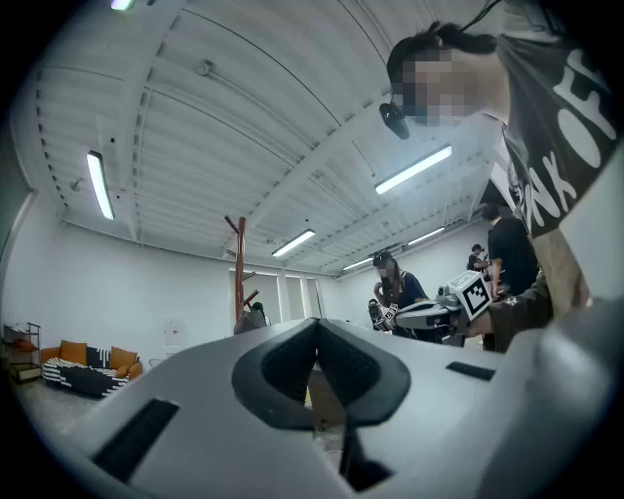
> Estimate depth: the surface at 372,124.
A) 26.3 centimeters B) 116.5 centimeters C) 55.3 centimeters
B
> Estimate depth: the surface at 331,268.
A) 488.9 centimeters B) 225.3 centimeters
A
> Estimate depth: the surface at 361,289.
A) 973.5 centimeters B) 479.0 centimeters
B
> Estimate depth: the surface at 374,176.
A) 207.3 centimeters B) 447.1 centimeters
A
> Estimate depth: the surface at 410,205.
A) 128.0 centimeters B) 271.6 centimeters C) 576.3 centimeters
B
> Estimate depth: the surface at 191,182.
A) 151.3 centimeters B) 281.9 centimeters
A
